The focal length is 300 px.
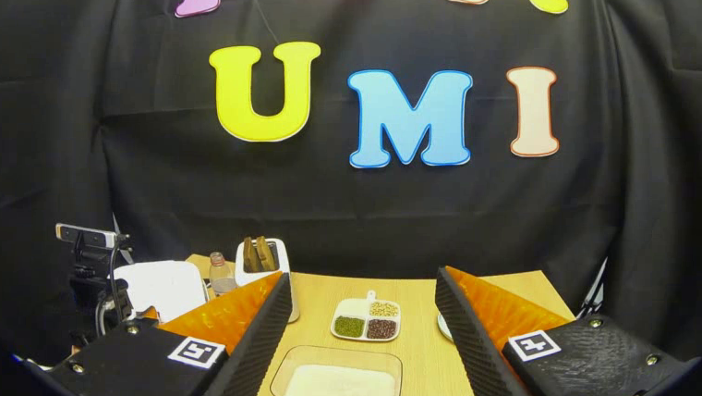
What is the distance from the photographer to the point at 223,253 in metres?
0.93

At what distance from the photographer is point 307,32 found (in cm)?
69.6

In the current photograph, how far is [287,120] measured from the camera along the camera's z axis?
777mm

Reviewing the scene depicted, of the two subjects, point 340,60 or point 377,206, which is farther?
point 377,206

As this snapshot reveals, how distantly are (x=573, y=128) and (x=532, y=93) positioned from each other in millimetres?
195

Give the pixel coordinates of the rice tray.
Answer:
(338, 384)

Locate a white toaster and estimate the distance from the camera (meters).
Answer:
(265,266), 0.631 meters

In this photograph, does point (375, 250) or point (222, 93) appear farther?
point (375, 250)

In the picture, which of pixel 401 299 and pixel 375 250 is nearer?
pixel 401 299

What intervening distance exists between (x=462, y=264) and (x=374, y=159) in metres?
0.49

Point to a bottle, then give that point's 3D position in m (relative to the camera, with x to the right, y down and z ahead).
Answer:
[218,272], at (-0.284, 0.193, 0.583)

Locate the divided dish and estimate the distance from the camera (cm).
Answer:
[368, 320], 66.3 cm

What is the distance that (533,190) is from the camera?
806 mm

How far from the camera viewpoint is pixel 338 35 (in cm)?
70.0

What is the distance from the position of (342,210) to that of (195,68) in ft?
2.16

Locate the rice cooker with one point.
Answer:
(163,289)

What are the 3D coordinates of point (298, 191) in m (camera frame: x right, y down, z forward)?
(-0.151, -0.020, 0.855)

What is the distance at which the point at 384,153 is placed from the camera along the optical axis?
812 mm

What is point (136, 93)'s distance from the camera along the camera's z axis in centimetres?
72.7

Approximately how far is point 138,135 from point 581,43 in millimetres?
1523

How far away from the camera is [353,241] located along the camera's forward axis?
905 millimetres

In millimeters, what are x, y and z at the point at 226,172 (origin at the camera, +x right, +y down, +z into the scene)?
(-373, -76, 836)
